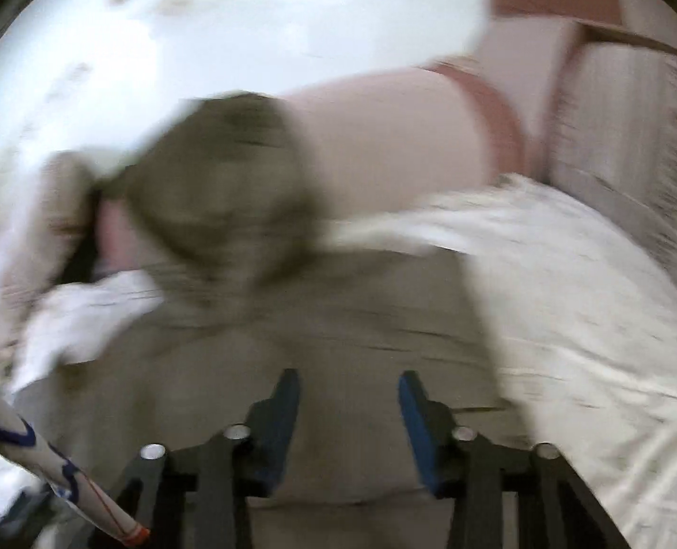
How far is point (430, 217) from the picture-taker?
1.371 ft

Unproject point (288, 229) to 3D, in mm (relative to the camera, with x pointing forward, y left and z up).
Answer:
(337, 58, 54)

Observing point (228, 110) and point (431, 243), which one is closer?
point (228, 110)

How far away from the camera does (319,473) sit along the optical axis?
181 mm

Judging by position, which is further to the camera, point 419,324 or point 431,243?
point 431,243

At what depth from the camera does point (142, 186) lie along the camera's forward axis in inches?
11.94

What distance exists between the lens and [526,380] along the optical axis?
206 mm

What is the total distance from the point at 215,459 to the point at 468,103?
21.75 inches

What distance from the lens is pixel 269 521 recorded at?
0.512ft

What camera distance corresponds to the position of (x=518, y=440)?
0.155 metres

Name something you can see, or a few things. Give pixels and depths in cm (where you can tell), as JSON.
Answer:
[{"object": "jacket", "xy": [306, 315], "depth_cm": 29.4}, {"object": "white wall", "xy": [162, 45]}]

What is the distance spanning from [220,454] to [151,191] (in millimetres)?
363

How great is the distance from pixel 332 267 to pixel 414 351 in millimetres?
135

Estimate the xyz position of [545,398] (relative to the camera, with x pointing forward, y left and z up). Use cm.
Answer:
(18.9, -17.8, -10.3)

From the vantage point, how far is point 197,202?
0.356m

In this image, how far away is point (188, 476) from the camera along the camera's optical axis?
0.181ft

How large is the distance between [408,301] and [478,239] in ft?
0.629

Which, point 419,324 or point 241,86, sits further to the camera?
point 241,86
